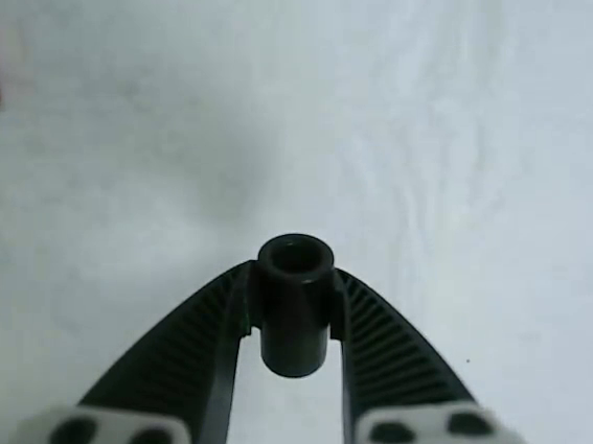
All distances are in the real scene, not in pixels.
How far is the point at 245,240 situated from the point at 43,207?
0.072 m

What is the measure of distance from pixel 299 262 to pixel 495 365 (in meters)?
0.099

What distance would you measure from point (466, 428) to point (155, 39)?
0.446 ft

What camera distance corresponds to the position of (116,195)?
16.6 centimetres

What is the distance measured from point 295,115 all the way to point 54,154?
8.3 cm

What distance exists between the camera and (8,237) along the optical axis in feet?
0.570

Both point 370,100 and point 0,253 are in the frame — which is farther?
point 0,253

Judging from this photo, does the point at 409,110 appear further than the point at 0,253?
No

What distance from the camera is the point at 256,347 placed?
0.184 m

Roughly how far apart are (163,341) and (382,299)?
2.06 inches

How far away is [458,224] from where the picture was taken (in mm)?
162

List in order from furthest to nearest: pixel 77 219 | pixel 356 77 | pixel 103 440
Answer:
pixel 77 219 → pixel 356 77 → pixel 103 440

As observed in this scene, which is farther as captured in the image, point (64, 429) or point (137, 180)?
point (137, 180)

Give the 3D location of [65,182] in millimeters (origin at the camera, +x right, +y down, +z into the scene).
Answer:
(-80, -14, 165)

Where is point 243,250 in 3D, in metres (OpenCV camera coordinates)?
(-0.019, 0.010, 0.171)

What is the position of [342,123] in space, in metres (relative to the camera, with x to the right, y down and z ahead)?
(0.015, -0.032, 0.153)

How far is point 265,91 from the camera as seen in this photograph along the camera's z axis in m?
0.151

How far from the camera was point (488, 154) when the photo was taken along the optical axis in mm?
153

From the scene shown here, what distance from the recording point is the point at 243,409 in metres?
0.194

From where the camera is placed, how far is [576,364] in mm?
177

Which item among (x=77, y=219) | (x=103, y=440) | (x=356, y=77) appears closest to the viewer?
(x=103, y=440)

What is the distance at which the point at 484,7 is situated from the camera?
139 millimetres

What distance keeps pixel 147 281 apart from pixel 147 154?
1.90 inches
